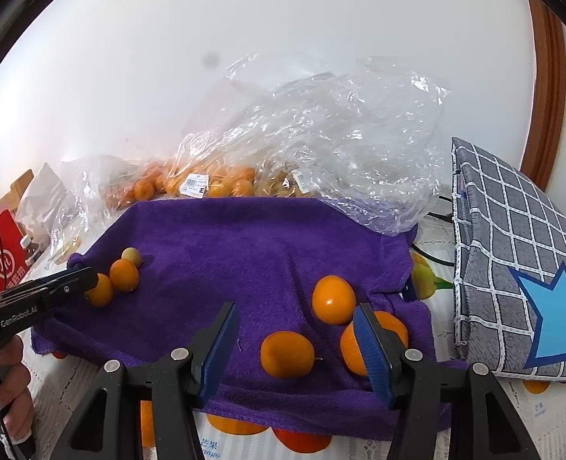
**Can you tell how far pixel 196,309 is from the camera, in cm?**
Approximately 18.4 cm

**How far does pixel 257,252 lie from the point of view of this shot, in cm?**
Approximately 24.0 cm

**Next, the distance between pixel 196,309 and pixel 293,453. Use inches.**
Approximately 5.3 in

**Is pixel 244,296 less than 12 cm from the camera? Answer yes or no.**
No

